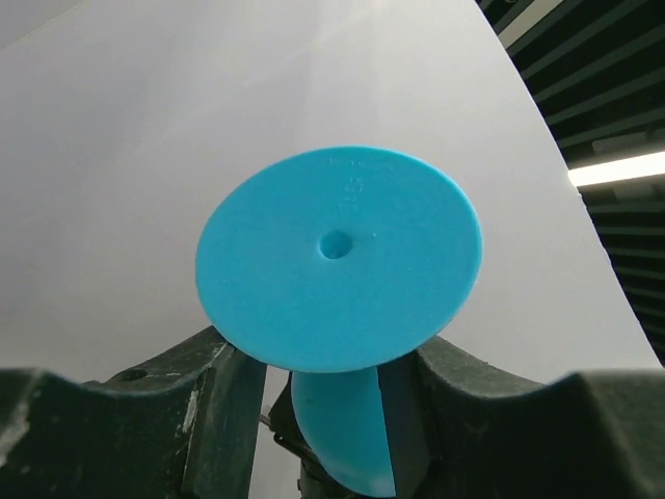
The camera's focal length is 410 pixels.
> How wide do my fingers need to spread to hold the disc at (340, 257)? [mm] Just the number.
72
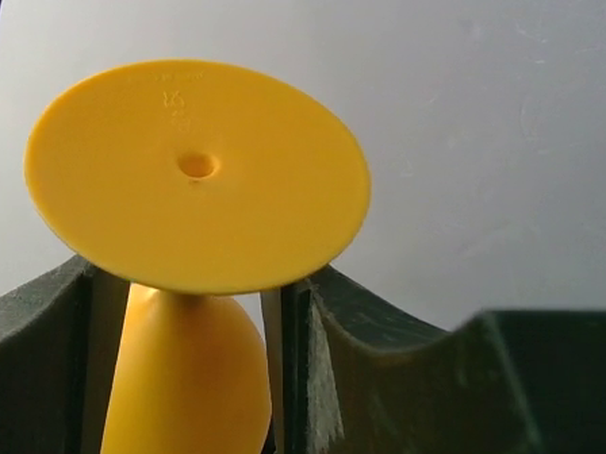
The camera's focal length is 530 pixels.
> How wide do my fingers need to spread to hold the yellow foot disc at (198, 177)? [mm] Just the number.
71
